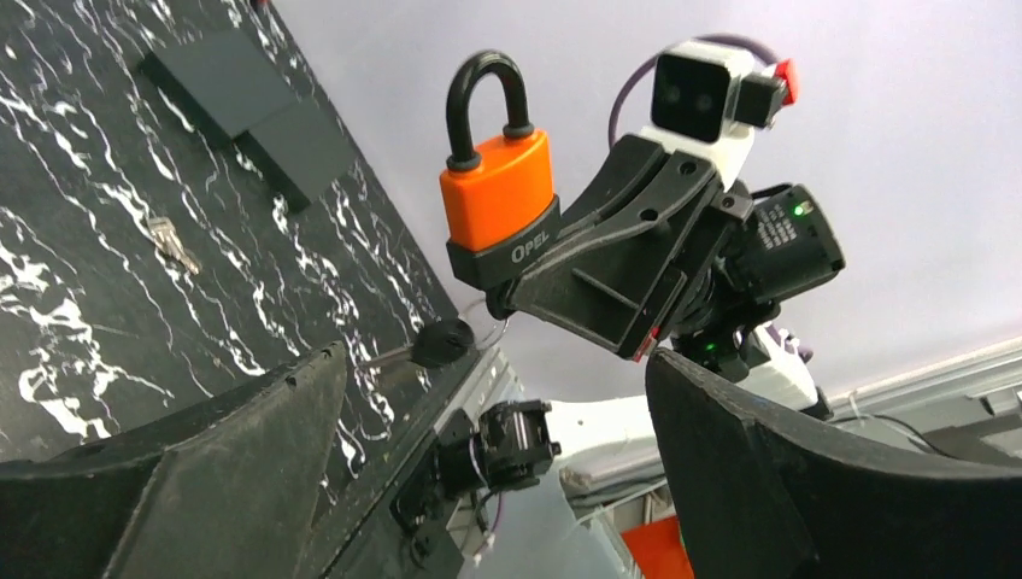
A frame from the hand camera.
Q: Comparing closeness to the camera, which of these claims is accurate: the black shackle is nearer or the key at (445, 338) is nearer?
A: the black shackle is nearer
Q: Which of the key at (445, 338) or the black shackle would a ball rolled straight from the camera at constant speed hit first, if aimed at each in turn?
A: the black shackle
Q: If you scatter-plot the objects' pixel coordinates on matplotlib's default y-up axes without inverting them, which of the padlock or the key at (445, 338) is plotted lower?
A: the padlock
